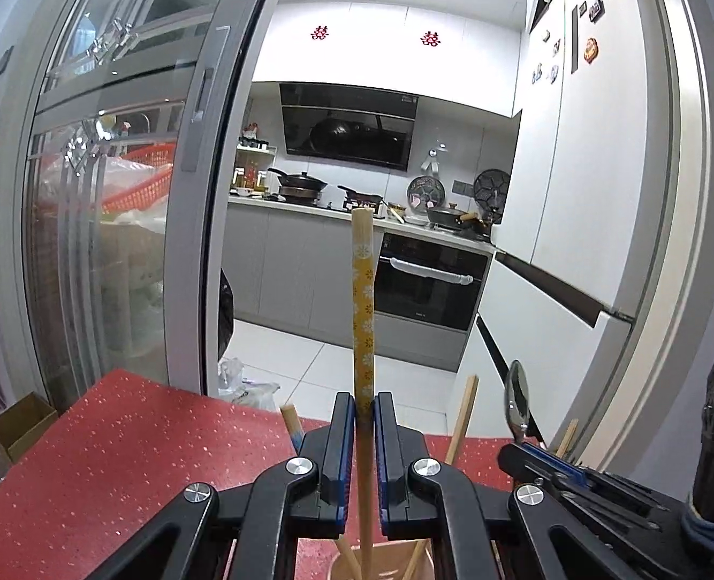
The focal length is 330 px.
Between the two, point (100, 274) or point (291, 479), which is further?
point (100, 274)

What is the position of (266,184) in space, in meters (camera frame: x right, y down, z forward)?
(-0.643, -0.763, 2.225)

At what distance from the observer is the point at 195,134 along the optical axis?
0.37 metres

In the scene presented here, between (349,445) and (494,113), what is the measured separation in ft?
6.68

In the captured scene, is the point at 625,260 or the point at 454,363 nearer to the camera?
the point at 625,260

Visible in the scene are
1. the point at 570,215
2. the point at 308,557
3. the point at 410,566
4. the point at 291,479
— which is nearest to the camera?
the point at 291,479

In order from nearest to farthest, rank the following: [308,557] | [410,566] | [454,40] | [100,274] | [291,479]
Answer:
[291,479], [410,566], [308,557], [100,274], [454,40]

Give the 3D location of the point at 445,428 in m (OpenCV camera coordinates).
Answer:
(0.396, 0.614, 1.347)

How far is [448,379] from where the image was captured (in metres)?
1.79

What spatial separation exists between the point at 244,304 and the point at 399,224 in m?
1.07

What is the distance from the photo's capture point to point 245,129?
7.224 ft

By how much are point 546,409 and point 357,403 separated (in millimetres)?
595

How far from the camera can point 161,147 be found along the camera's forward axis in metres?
0.42

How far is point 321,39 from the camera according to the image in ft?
5.43

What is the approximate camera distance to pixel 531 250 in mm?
838

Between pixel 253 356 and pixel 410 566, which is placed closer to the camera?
pixel 410 566

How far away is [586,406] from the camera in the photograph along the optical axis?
1.464 ft

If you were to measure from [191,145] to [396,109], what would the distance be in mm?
1748

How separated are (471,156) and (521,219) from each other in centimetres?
127.8

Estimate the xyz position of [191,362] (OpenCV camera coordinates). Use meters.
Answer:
(-0.257, 0.108, 0.458)

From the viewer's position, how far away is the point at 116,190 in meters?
0.49

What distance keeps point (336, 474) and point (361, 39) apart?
87.73 inches

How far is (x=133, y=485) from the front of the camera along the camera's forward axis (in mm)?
259
